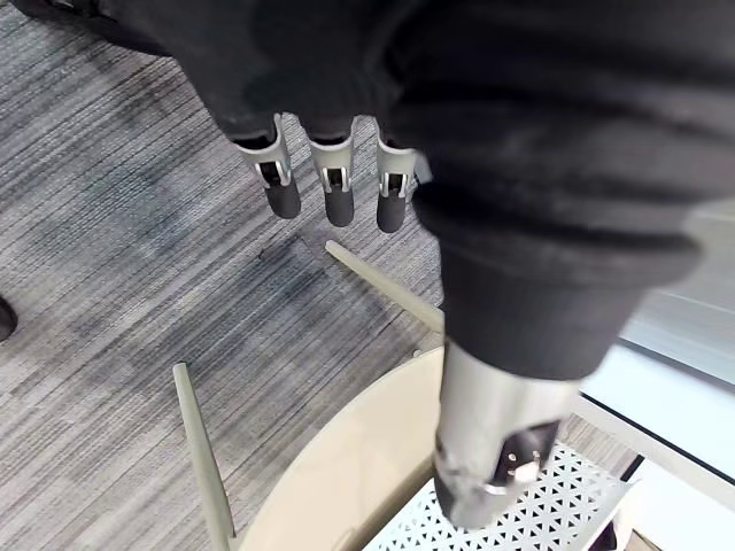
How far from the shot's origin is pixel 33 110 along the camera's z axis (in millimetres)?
415

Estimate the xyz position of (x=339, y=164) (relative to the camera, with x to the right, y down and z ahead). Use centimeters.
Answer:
(-1.7, -5.3, 15.2)

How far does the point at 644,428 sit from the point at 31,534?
1009 millimetres

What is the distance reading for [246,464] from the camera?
0.734m

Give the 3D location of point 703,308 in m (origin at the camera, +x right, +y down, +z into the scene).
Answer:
(0.369, 0.026, 0.390)

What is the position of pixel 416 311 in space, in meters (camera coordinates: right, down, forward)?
(0.049, 0.033, 0.434)

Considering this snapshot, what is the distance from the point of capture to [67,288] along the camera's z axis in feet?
1.599

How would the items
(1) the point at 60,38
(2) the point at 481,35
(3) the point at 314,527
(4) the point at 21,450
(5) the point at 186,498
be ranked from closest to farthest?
(2) the point at 481,35 → (3) the point at 314,527 → (1) the point at 60,38 → (4) the point at 21,450 → (5) the point at 186,498

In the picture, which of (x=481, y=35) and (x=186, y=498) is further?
(x=186, y=498)

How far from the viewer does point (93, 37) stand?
0.417m

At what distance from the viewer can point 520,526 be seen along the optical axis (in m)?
0.313

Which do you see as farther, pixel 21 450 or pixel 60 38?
pixel 21 450

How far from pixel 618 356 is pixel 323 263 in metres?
0.544

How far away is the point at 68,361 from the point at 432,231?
665 mm

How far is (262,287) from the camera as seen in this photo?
621 millimetres

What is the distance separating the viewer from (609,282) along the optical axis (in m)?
0.055

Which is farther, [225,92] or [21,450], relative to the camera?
[21,450]

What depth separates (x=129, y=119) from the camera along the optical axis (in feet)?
1.509

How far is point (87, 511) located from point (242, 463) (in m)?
0.262

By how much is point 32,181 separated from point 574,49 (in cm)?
61.5

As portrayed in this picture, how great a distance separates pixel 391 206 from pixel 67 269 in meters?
0.533

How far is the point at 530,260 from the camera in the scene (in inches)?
2.10

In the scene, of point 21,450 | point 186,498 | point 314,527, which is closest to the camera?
point 314,527
